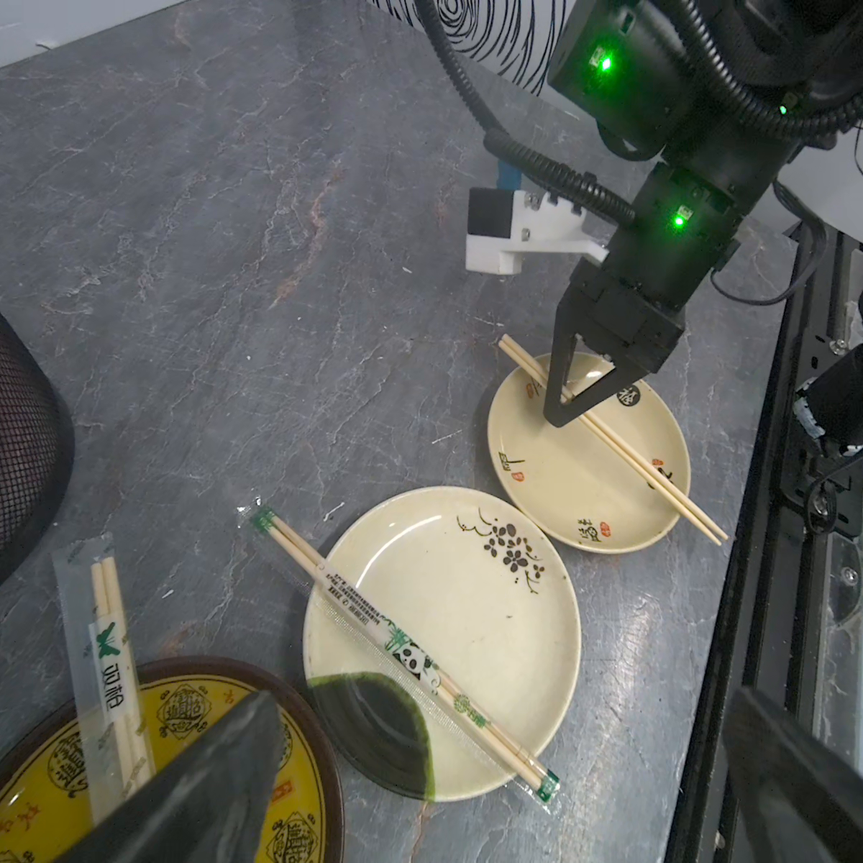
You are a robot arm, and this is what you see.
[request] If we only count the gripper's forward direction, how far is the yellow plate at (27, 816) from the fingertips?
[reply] 5.0 cm ahead.
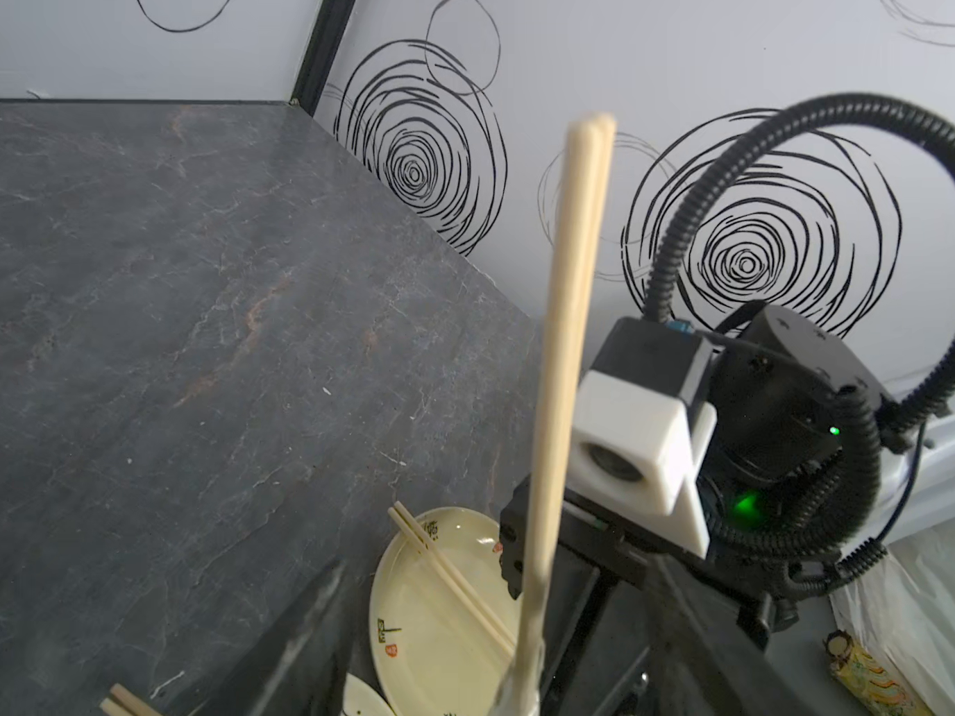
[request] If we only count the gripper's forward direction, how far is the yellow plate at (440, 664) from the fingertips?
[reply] 11.5 cm ahead.
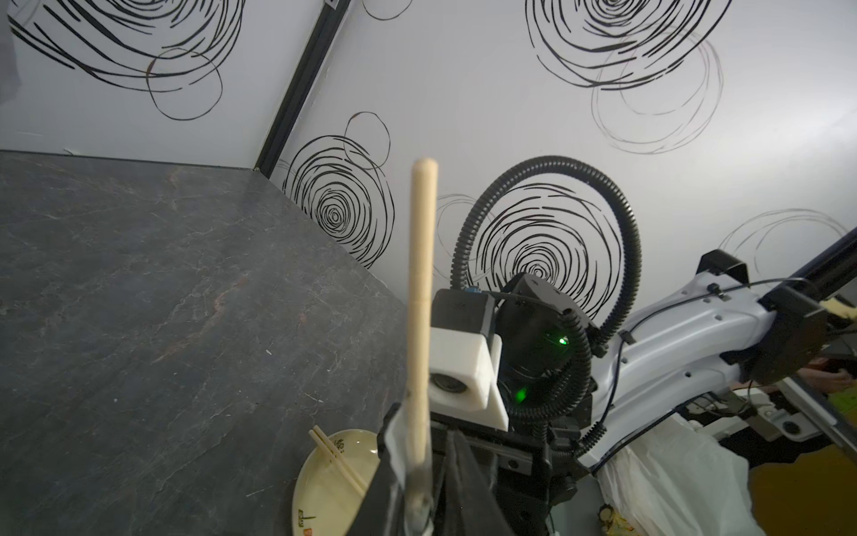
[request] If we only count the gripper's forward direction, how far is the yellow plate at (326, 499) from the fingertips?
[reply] 10.9 cm ahead.
